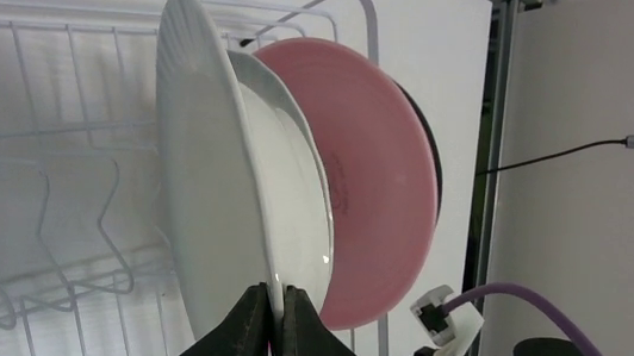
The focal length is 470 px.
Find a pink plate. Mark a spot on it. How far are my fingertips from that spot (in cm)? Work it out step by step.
Where the fingertips would meet: at (277, 294), depth ≈ 14.9 cm
Pink plate: at (372, 143), depth ≈ 27.5 cm
Ahead = object depth − fingertip depth = 27.5 − 14.9 = 12.6 cm
Right of the fingertips ≈ 5.0 cm
Down from the fingertips ≈ -7.3 cm
Distance = √(ahead² + right² + down²) = √(12.6² + 5.0² + (-7.3)²) = 15.4 cm
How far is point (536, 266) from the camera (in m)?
0.835
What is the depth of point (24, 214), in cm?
30.1
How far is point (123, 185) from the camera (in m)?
0.342
